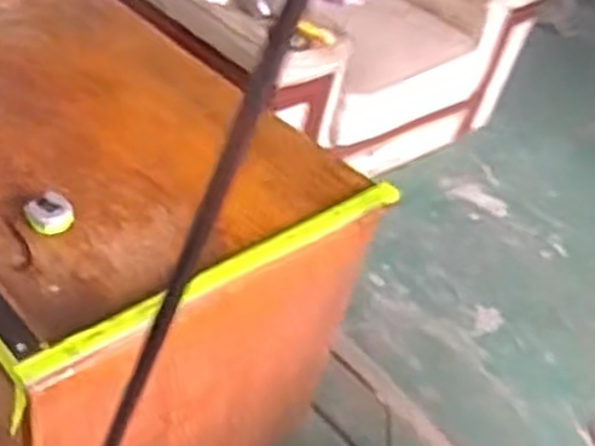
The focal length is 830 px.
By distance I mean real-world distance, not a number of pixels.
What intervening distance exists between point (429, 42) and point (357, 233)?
4.866ft

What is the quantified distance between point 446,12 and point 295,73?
76.1cm

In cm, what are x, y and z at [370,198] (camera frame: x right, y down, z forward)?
(9.9, -3.5, 130.2)

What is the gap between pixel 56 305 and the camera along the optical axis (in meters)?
1.06

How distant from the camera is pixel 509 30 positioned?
273.7cm

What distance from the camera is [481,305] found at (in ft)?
7.92

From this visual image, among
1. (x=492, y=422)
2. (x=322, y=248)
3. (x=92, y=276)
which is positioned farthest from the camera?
(x=492, y=422)

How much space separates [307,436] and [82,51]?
0.97 meters

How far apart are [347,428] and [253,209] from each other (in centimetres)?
87.5

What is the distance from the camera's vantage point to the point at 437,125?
109.81 inches

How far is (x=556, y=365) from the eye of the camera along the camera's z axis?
7.515ft

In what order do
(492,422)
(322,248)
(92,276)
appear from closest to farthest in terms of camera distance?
(92,276) < (322,248) < (492,422)

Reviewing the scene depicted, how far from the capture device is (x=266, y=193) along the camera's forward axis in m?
1.27

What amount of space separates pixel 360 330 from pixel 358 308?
64mm

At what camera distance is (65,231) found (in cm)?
113.6

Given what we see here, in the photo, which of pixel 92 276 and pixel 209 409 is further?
pixel 209 409

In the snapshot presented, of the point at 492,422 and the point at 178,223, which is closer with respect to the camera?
the point at 178,223

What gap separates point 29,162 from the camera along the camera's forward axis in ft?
4.03

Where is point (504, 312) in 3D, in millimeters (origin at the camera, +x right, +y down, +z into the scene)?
(524, 241, 2399)

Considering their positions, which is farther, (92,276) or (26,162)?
(26,162)

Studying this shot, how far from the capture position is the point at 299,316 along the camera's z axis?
55.01 inches

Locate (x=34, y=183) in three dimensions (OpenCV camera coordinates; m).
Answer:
(-0.394, -0.063, 1.201)

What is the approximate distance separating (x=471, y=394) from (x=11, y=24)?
140.4 centimetres
